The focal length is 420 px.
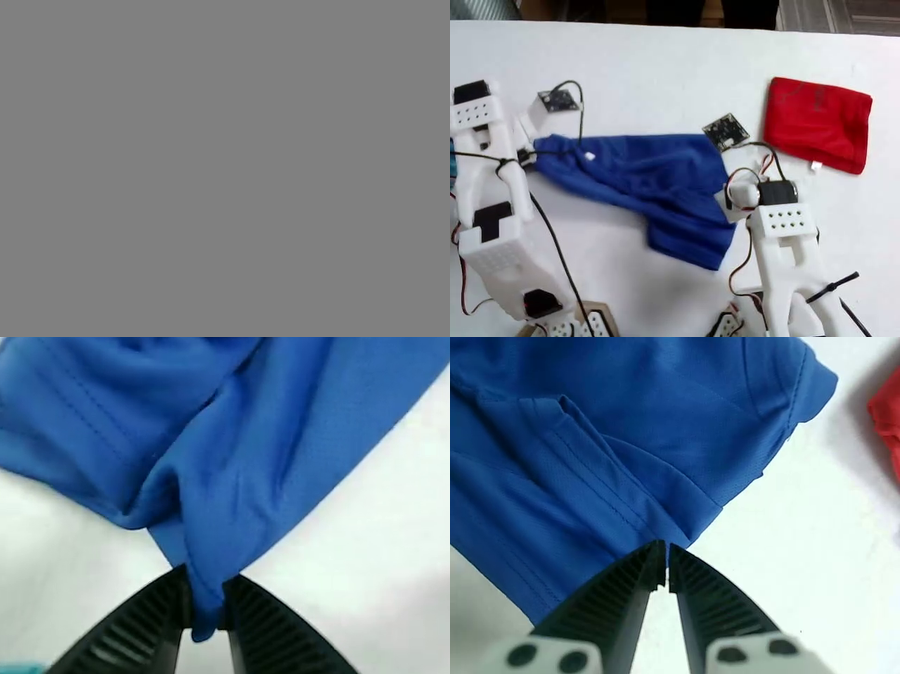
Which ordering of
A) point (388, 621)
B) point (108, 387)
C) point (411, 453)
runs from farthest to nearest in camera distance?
point (388, 621)
point (411, 453)
point (108, 387)

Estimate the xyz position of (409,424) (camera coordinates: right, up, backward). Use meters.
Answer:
(0.079, 0.034, -0.180)

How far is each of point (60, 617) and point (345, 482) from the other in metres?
0.148

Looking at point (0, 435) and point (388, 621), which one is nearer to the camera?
point (0, 435)

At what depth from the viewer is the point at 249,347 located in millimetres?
157

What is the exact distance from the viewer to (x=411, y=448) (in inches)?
7.26

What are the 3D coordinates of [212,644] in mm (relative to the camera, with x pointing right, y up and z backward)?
(-7, -73, -218)

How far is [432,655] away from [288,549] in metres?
0.114

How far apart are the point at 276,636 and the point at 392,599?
0.141 metres

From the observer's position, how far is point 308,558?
20.2 centimetres

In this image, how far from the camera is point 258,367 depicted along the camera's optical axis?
161 millimetres

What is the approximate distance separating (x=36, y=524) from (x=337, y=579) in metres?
0.142

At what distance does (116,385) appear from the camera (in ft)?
0.484

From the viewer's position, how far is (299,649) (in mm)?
93

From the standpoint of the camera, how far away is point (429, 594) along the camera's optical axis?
0.218 meters

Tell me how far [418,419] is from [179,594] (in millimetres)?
129

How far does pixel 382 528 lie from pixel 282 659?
127mm

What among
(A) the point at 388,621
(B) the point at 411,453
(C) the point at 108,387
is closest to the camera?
(C) the point at 108,387

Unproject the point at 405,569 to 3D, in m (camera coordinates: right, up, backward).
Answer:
(0.091, -0.032, -0.210)

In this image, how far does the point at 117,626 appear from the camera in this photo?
99mm

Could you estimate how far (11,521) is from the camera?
179mm
